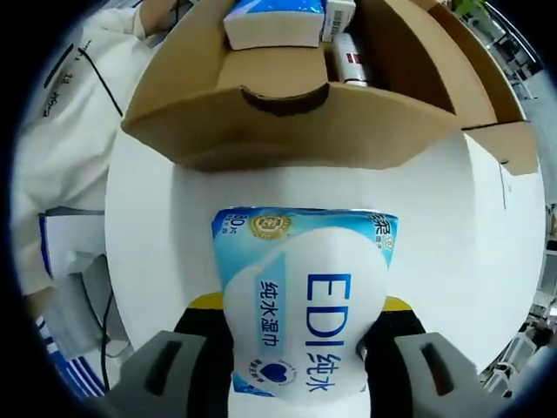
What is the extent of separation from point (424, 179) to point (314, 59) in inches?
6.46

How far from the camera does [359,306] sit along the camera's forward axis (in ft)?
0.22

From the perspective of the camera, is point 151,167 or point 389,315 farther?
point 151,167

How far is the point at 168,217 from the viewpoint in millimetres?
143

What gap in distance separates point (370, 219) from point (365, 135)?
0.04m

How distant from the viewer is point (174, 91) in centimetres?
8.1

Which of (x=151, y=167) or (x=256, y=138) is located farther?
(x=151, y=167)

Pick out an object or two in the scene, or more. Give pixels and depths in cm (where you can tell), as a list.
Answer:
- box (287, 131): 7.8 cm
- table (164, 227): 14.3 cm
- person (78, 95)

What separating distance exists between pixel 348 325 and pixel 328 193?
9.8 cm

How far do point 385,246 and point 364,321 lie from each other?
36 mm

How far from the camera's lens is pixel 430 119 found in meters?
0.05

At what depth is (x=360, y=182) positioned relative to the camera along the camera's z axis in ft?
0.46

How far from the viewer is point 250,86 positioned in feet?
0.46

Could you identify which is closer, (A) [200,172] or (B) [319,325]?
(B) [319,325]

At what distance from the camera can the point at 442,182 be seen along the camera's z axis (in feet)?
0.46

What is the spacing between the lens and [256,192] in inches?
5.59

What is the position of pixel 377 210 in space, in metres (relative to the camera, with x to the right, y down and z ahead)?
(0.070, -0.001, 0.140)

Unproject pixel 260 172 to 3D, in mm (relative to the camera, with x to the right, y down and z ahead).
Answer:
(-25, -31, 142)
